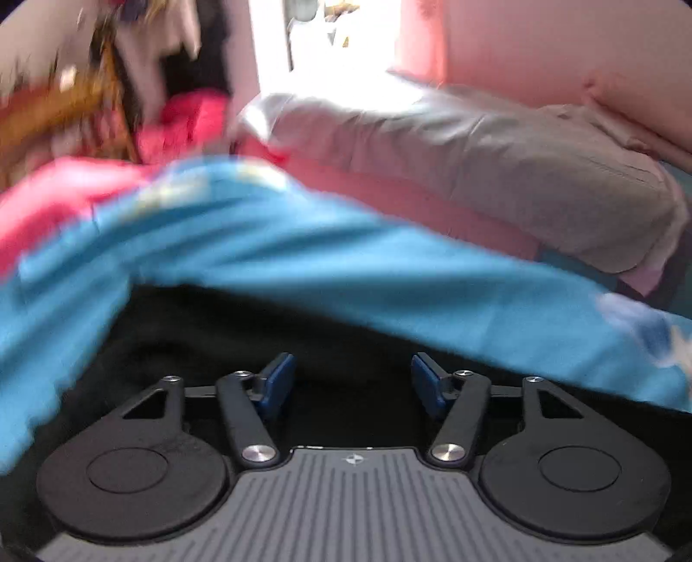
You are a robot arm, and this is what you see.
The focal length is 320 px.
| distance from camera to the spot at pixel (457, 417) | 3 in |
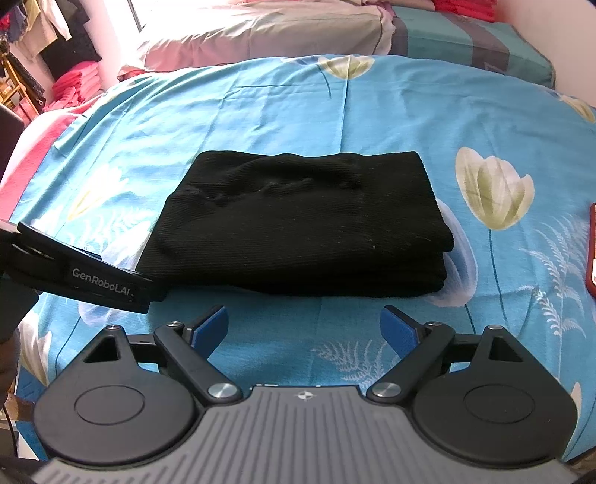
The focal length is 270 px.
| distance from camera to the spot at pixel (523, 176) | 11 in |
